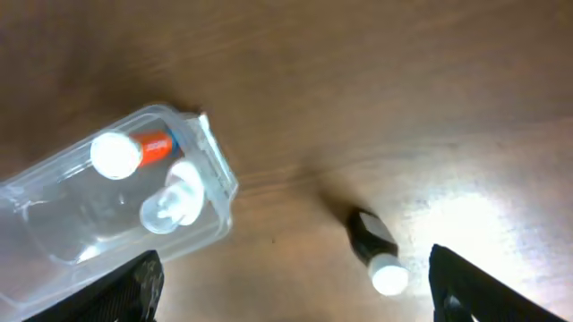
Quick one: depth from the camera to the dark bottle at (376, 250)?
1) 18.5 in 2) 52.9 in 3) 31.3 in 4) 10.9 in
4)

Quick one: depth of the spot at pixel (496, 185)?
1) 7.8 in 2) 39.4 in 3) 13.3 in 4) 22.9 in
3)

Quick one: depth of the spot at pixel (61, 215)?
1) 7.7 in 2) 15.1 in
2)

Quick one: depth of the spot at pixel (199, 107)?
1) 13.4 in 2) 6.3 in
1)

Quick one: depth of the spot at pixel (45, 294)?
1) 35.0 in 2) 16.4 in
2)

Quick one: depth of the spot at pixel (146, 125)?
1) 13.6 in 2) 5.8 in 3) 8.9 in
1)

